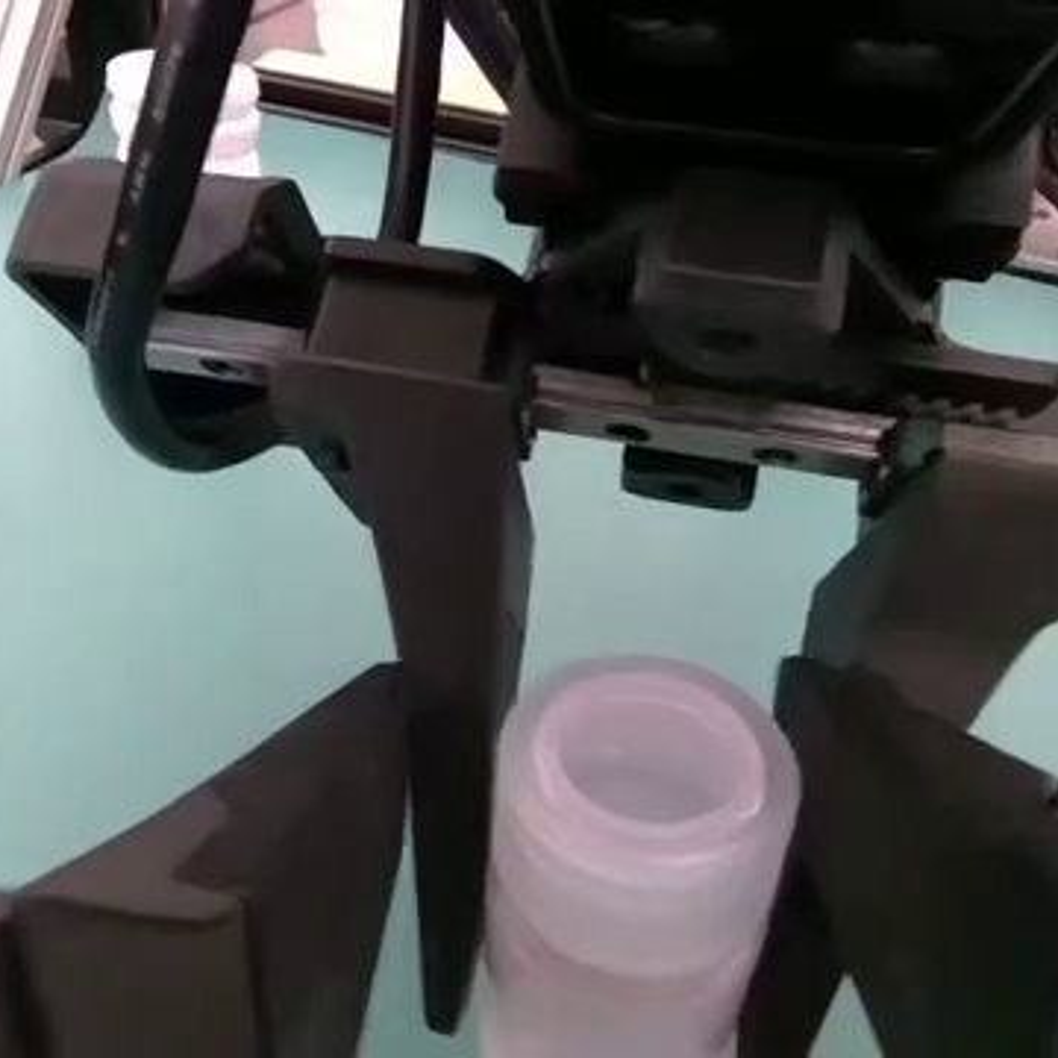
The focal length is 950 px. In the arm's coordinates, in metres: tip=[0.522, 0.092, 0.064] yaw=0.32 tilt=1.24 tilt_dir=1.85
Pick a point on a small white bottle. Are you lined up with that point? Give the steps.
Small white bottle: at (630, 824)
Spot straight below the gripper: (592, 697)
Error right in the image ~ 0.001 m
Error up in the image ~ -0.019 m
Image right, in the arm's axes = (cos(yaw), sin(yaw)) = (cos(0.32), sin(0.32)) = (0.949, 0.315)
Image up, in the arm's axes = (-sin(yaw), cos(yaw)) = (-0.315, 0.949)
Move = error right * image right + error up * image up = 0.001 * (0.949, 0.315) + (-0.019) * (-0.315, 0.949) = (0.007, -0.018) m
New position = tip + move = (0.522, 0.092) + (0.007, -0.018) = (0.529, 0.074) m
Length of the move = sqrt(0.007**2 + (-0.018)**2) = 0.019 m
Lined up (within 0.02 m)? 0.019 < 0.02, so yes
